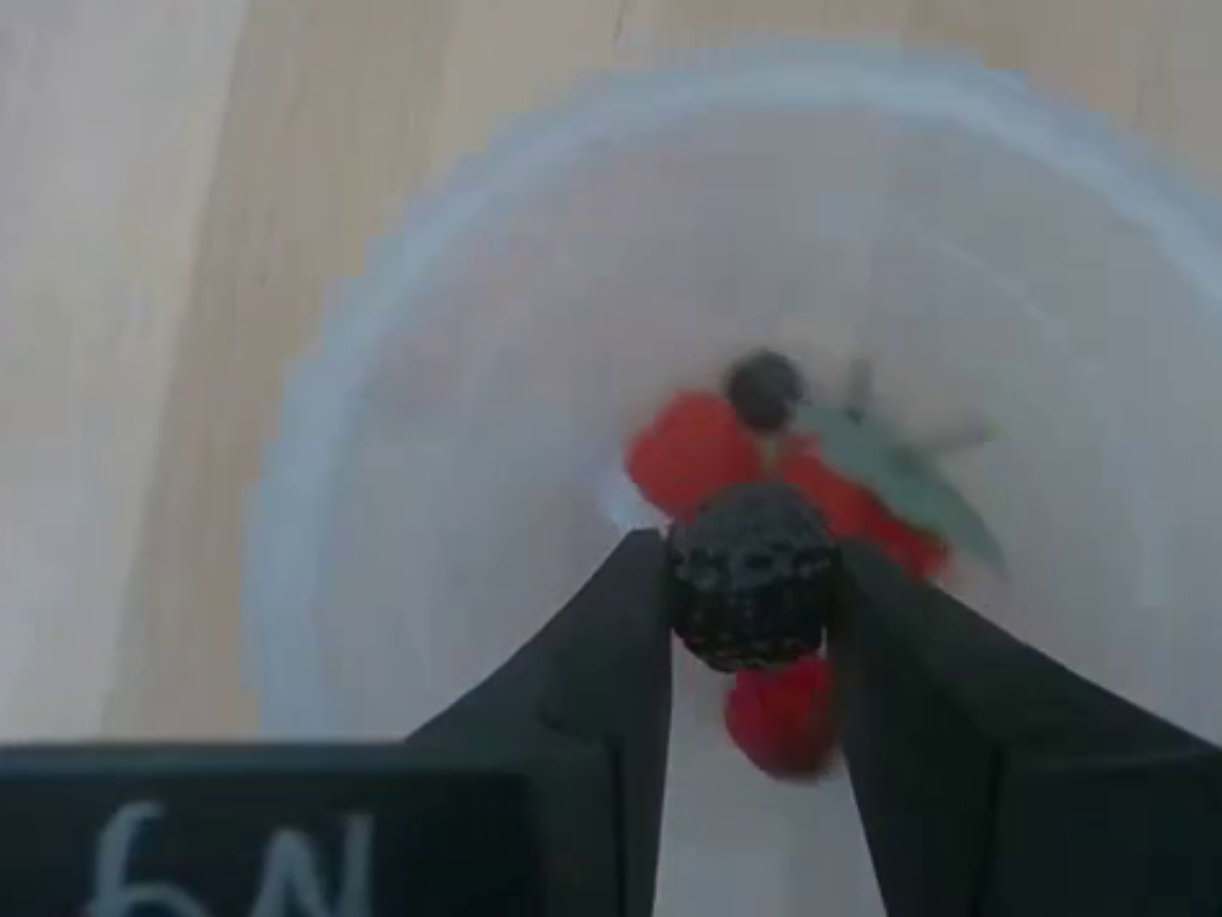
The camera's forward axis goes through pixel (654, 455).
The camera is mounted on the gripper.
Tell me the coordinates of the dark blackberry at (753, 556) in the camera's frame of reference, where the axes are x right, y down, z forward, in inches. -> (0.5, 0.5, 3.9)
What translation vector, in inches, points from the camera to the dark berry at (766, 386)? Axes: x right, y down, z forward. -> (0.8, -0.5, 6.3)
